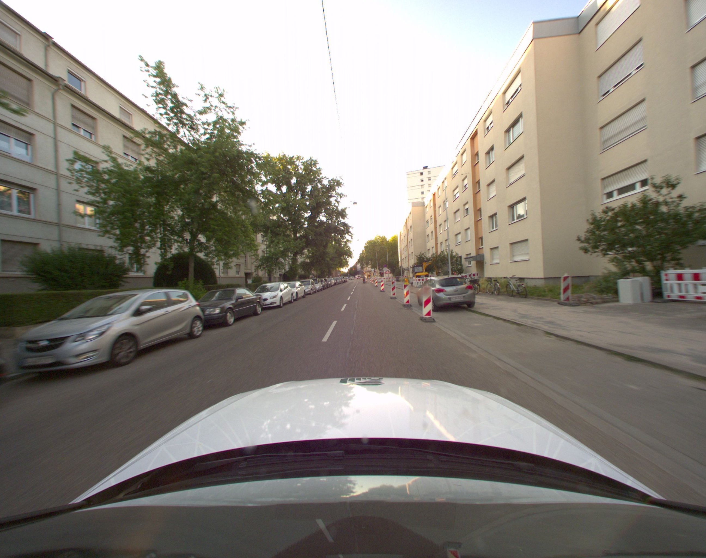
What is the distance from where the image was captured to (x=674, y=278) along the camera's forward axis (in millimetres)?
8890

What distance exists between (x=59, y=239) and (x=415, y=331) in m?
21.4

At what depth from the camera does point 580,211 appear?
15.6 m

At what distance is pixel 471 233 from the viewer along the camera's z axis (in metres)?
27.7

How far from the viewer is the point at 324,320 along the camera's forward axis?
950 cm

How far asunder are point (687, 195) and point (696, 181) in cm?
52

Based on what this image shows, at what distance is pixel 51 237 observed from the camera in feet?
50.3

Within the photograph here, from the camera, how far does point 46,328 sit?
4.82 metres

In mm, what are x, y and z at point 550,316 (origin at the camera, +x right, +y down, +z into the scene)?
(5907, 1178, 8124)

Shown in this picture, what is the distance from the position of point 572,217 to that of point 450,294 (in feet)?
35.8

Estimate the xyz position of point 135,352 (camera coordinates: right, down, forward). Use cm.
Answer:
(-453, 150, 537)

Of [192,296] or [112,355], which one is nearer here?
[112,355]

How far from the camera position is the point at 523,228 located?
17859mm

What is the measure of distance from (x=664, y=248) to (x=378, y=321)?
1029 cm

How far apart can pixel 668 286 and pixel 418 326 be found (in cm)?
933

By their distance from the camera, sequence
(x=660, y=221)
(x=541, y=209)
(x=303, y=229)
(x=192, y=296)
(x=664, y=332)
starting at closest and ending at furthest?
(x=664, y=332), (x=192, y=296), (x=660, y=221), (x=541, y=209), (x=303, y=229)

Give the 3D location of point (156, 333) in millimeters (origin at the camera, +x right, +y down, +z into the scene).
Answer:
(-4651, 1277, 6103)

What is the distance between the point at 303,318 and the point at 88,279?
11.0 metres

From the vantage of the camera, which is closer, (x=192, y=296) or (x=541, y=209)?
(x=192, y=296)

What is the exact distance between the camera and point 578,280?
15715mm

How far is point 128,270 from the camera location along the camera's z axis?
1409cm

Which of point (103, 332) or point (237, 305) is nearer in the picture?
point (103, 332)

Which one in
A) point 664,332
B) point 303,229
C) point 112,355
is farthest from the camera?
point 303,229
